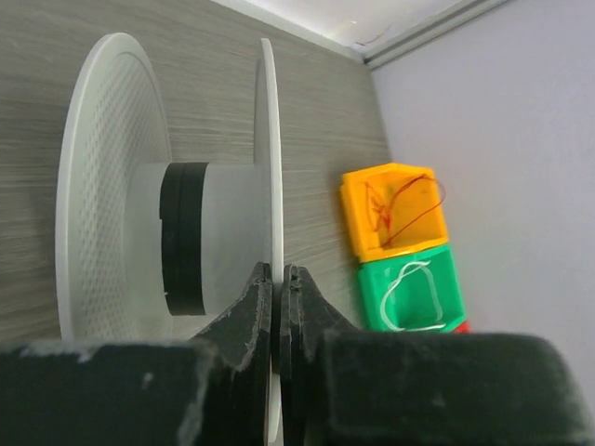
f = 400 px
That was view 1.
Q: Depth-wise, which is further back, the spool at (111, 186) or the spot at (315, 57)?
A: the spot at (315, 57)
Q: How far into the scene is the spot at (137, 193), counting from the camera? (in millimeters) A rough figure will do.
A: 179mm
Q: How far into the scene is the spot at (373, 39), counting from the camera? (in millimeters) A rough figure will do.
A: 701mm
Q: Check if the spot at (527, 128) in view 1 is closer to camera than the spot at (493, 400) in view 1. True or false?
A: false
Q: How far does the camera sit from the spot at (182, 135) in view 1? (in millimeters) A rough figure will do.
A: 371mm
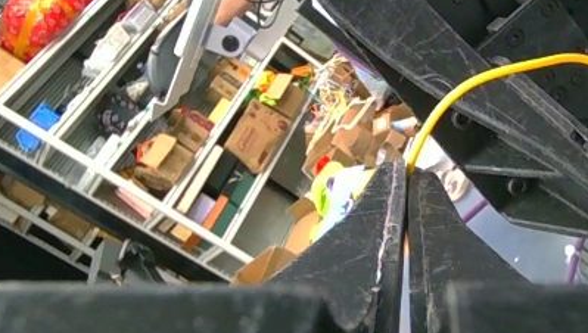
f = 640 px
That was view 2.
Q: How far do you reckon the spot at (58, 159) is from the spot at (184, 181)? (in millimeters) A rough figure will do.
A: 674mm
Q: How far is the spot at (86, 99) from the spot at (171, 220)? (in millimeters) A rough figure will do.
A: 804mm
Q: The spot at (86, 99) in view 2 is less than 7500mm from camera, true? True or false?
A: true
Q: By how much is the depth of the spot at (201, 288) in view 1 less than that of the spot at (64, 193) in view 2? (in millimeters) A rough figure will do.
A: 3613mm
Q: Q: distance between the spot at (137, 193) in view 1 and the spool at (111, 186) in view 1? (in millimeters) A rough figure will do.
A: 20mm
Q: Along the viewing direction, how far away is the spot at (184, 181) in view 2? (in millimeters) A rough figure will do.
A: 3734mm
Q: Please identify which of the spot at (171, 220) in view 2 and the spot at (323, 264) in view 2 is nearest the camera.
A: the spot at (323, 264) in view 2
